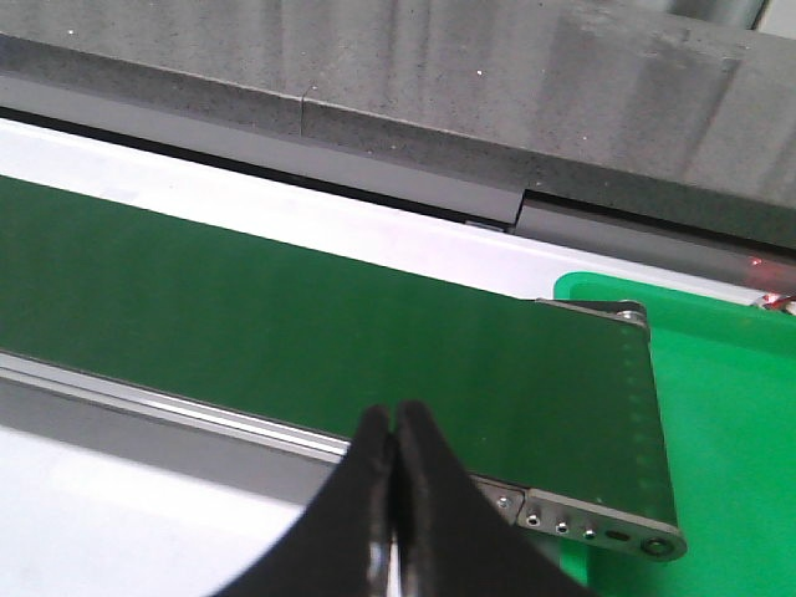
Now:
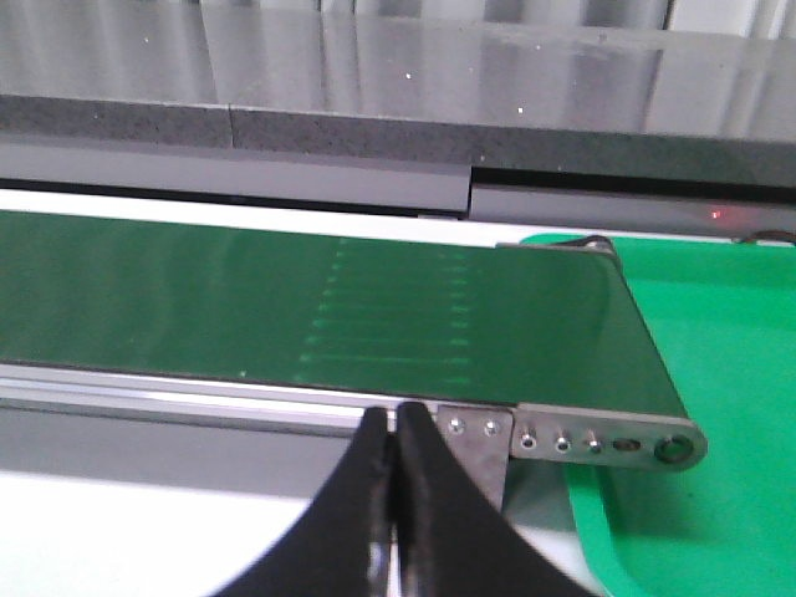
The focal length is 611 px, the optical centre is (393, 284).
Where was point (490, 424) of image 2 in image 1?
[503, 499]
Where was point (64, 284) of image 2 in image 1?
[146, 292]
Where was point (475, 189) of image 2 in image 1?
[526, 206]
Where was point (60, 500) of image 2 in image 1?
[131, 486]
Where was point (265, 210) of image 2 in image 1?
[322, 196]
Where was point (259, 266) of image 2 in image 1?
[317, 295]
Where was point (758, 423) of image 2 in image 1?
[742, 503]
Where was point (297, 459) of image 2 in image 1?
hidden
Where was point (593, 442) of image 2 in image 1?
[589, 531]
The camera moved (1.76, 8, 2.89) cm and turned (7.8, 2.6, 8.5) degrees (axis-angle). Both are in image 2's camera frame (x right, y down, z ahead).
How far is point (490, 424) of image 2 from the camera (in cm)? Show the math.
Same point in image 1: (503, 499)
Lens distortion: small
Corrected for the turn = (503, 499) rotated by (-7.8, -2.6, -8.5) degrees = (518, 577)
Disparity in y = 577 - 424 = 153 px
Pixels from centre = 577 - 284 = 293 px
Depth = (focal length × move down - pixels from centre × move ahead) / disparity = (611 × 8 - 293 × 2.89) / 153 = (4888 - 846.77) / 153 = 4041.23 / 153 = 26.4 cm
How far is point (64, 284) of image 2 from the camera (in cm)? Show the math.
Same point in image 1: (146, 292)
Lens distortion: small
Corrected for the turn = (146, 292) rotated by (-7.8, -2.6, -8.5) degrees = (119, 417)
Disparity in y = 417 - 284 = 133 px
Pixels from centre = 417 - 284 = 133 px
Depth = (focal length × move down - pixels from centre × move ahead) / disparity = (611 × 8 - 133 × 2.89) / 133 = (4888 - 384.37) / 133 = 4503.63 / 133 = 33.9 cm
